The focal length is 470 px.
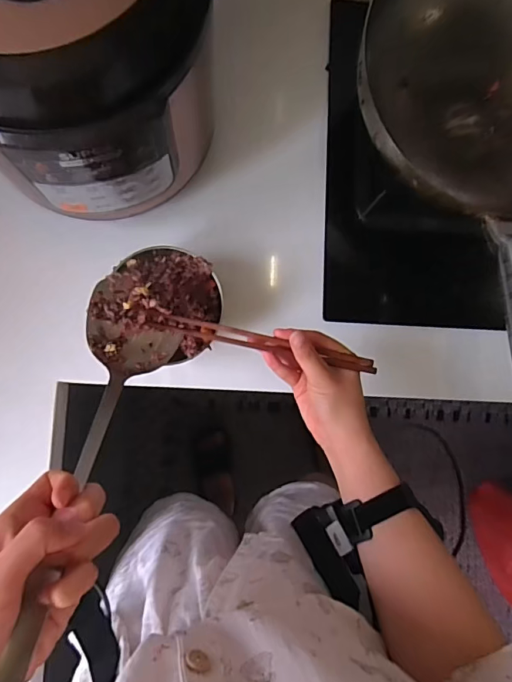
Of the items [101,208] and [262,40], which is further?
[262,40]

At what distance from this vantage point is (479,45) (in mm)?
534

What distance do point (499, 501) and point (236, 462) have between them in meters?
0.713

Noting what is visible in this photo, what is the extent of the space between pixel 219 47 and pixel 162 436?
1.014m

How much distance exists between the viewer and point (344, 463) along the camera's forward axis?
17.69 inches

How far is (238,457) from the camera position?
1347mm

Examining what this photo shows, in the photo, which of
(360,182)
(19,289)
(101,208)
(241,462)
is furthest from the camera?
(19,289)

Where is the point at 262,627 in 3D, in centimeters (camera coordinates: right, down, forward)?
(0.4, 18.8, 30.5)

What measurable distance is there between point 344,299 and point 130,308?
0.442 meters

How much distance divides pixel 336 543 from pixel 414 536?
10.2cm

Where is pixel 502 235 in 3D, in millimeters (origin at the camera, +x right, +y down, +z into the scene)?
(239, -102, 451)

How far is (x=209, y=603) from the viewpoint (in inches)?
16.24

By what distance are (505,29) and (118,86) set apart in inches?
17.94

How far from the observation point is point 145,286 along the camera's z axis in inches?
18.52

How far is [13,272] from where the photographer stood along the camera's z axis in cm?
153.1

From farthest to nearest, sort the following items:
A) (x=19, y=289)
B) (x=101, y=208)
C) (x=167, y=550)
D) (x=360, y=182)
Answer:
(x=19, y=289) → (x=360, y=182) → (x=167, y=550) → (x=101, y=208)

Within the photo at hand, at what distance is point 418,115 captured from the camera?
0.554m

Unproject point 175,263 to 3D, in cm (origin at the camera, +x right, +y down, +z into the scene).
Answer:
(-9.2, -8.8, 52.8)

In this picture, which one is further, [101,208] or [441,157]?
[441,157]

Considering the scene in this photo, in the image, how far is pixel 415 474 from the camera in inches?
54.08

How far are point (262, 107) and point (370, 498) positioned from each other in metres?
0.501

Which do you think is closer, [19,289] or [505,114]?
[505,114]

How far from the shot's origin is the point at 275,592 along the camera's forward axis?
0.420 m
